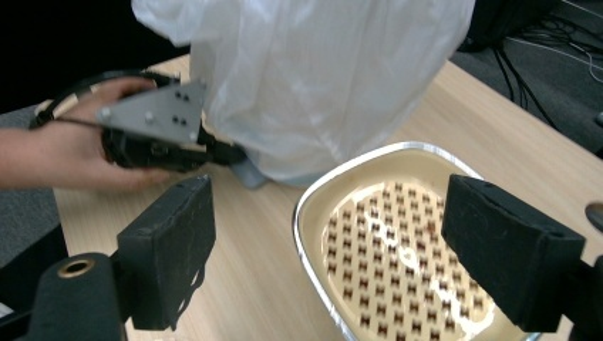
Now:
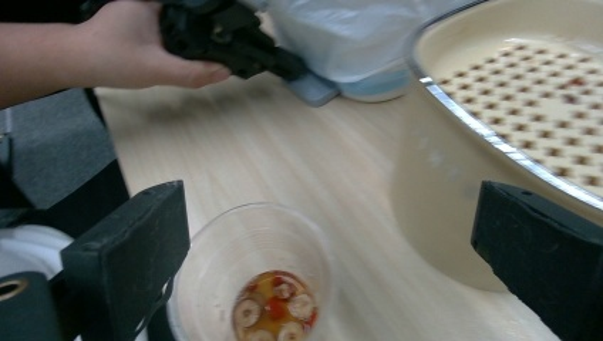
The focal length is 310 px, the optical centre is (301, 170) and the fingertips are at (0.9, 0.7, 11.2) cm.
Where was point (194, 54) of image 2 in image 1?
[134, 165]
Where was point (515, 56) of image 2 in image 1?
[393, 196]
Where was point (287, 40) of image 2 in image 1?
[225, 136]
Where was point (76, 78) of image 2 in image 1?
[22, 184]
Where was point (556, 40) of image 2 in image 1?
[423, 184]
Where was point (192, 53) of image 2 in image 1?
[132, 164]
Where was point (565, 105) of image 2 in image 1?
[417, 253]
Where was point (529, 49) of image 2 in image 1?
[404, 189]
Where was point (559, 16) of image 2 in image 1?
[424, 167]
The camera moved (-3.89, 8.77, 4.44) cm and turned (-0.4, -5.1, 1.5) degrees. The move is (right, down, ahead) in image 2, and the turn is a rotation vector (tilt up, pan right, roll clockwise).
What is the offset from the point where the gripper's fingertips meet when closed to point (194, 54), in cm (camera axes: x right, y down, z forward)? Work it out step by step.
Same point in image 1: (134, 165)
Lens distortion: small
With the camera's turn undone = (134, 165) rotated by (0.4, 5.1, -1.5) degrees = (168, 167)
Disparity in y = 167 − 54 = 113 px
Pixels from centre = 167 − 170 = -3 px
Depth = (focal length × move down − pixels from centre × move ahead) / disparity = (310 × 8.77 − (-3) × 4.44) / 113 = (2718.7 − (-13.32)) / 113 = 2732.02 / 113 = 24.2 cm
Right of the camera = (x − centre x) × depth / focal length = (194 − 301) × 24.2 / 310 = -8.4 cm
Down from the camera = (y − centre y) × depth / focal length = (54 − 170) × 24.2 / 310 = -9.1 cm
Offset = (right, down, depth) − fingertips = (-8.4, -9.1, 24.2) − (0.9, 0.7, 11.2) = (-9.3, -9.8, 13.0) cm
Would the fingertips close on that exact spot? no
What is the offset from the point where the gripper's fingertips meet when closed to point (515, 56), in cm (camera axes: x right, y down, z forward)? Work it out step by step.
Same point in image 1: (393, 196)
Lens distortion: small
With the camera's turn undone = (393, 196) rotated by (0.4, 5.1, -1.5) degrees = (425, 192)
Disparity in y = 192 − 56 = 136 px
Pixels from centre = 192 − 170 = 22 px
Depth = (focal length × move down − pixels from centre × move ahead) / disparity = (310 × 8.77 − 22 × 4.44) / 136 = (2718.7 − 97.68) / 136 = 2621.02 / 136 = 19.3 cm
Right of the camera ≈ 13.5 cm
Down from the camera ≈ -7.2 cm
Offset = (right, down, depth) − fingertips = (13.5, -7.2, 19.3) − (0.9, 0.7, 11.2) = (12.6, -7.9, 8.1) cm
Would the fingertips close on that exact spot? no
